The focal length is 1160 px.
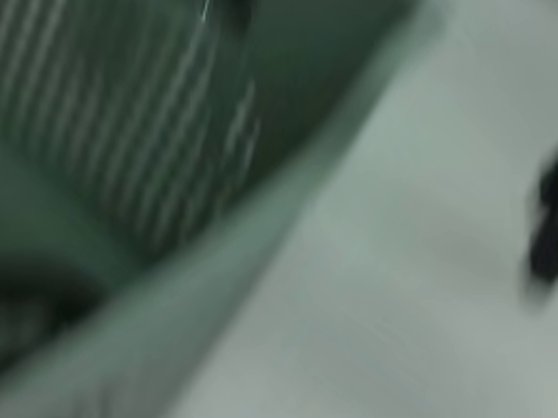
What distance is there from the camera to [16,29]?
0.47 metres

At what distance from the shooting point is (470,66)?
68.4 centimetres

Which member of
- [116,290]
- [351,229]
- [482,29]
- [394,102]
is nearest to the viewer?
[116,290]

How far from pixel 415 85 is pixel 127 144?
23.0cm

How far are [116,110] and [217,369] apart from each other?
11.0cm

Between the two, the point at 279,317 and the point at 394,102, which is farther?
the point at 394,102

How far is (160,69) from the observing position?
0.45 metres

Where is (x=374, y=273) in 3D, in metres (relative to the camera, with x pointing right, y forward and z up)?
(0.042, 0.519, -0.028)

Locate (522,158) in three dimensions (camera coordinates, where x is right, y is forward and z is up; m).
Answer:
(0.128, 0.633, 0.027)

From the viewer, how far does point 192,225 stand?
0.46 meters

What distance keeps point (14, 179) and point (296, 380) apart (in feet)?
0.46

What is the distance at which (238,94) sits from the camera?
1.416 ft

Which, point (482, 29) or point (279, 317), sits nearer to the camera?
point (279, 317)

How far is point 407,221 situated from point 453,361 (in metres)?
0.08

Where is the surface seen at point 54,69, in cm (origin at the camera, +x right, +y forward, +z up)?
(-9.1, 46.8, 5.7)

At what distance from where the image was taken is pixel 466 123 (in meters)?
0.64

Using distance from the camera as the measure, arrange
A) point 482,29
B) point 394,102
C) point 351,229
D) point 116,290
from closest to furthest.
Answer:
point 116,290
point 351,229
point 394,102
point 482,29

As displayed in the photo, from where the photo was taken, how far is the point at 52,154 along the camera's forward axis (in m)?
0.48

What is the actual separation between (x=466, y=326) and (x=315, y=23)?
175 mm

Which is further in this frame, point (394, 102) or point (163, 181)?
point (394, 102)

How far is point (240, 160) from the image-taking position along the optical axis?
1.448 feet

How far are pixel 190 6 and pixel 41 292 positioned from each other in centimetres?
13.6

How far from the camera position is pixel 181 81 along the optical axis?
1.451 ft
